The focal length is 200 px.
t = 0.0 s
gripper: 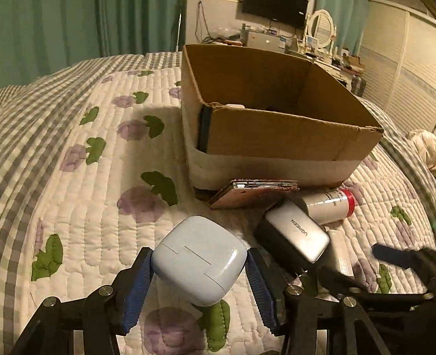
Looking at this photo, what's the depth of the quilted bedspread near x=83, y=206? Around 14.9 centimetres.
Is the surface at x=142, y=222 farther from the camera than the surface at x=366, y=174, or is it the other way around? I think the surface at x=366, y=174.
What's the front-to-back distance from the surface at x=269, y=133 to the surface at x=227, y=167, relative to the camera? Roughly 2.2 centimetres farther from the camera.
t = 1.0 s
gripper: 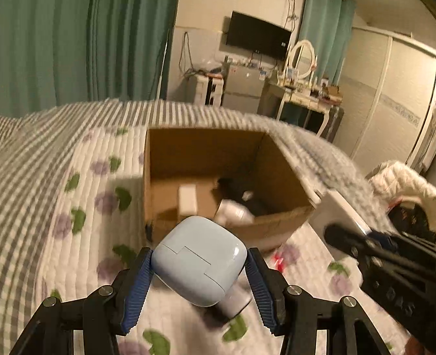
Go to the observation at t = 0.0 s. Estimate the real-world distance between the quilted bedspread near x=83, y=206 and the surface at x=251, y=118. The distance is about 15.7 centimetres.
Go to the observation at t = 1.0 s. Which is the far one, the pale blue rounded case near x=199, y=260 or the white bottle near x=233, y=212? Looks like the white bottle.
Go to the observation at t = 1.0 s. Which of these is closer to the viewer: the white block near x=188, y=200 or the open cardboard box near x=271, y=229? It looks like the open cardboard box is nearer.
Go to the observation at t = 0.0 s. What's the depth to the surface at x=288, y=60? Looks like 27.3 centimetres.
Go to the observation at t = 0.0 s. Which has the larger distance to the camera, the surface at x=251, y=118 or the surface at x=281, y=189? It would be the surface at x=281, y=189.
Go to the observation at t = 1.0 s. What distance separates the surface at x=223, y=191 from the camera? It's roughly 37.0 centimetres from the lens.
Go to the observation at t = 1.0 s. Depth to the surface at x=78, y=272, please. 18.5 centimetres.
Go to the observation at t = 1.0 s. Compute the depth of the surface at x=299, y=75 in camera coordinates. Estimated at 211.5 centimetres.
